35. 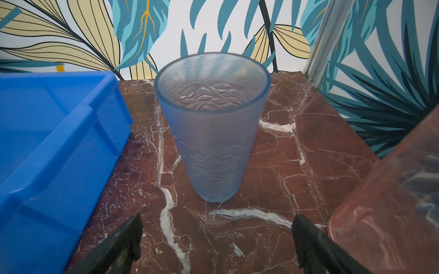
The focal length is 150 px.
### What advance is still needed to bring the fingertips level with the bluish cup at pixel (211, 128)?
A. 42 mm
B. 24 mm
B.

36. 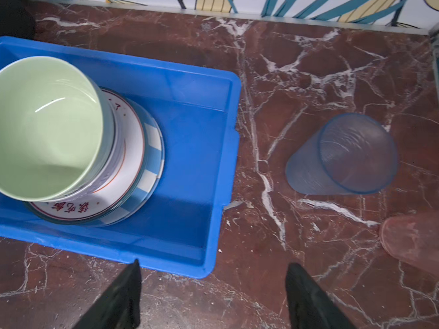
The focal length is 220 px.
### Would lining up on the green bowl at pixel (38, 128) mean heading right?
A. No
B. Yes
A.

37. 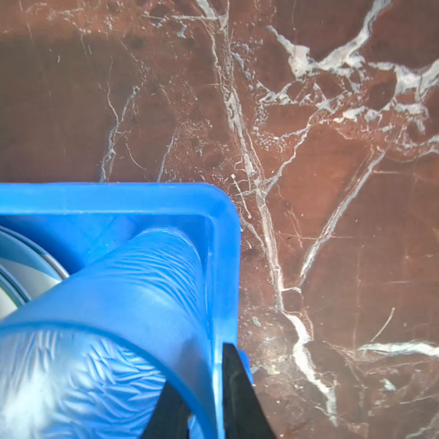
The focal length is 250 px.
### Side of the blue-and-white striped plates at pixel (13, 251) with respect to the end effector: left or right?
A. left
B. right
A.

